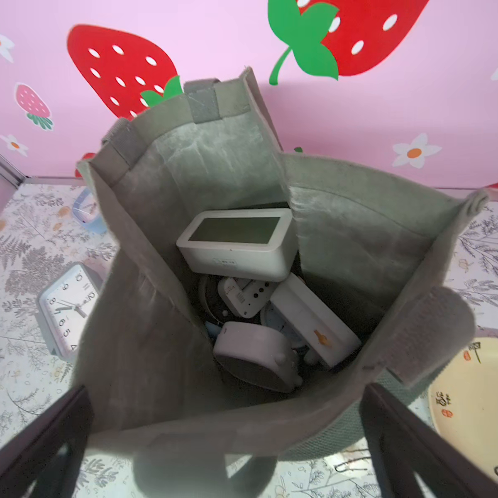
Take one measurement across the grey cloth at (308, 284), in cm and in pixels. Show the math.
Real span ≈ 16.9 cm
Edges: (107, 279), (448, 289)
Span in pixels = sqrt((448 - 107)^2 + (289 - 279)^2) = 341 px
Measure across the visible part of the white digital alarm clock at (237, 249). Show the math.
Real span ≈ 7.6 cm
Edges: (236, 210), (238, 276)
Span in pixels = sqrt((238 - 236)^2 + (276 - 210)^2) = 66 px
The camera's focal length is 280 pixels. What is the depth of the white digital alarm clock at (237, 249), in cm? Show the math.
Distance from the camera = focal length * real span / span in pixels = 280 * 7.6 / 66 = 32.2 cm
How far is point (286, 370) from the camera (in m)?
0.30
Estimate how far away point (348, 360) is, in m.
0.28
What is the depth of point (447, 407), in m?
0.31
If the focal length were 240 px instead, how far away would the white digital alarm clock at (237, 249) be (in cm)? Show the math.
Distance from the camera = focal length * real span / span in pixels = 240 * 7.6 / 66 = 27.6 cm
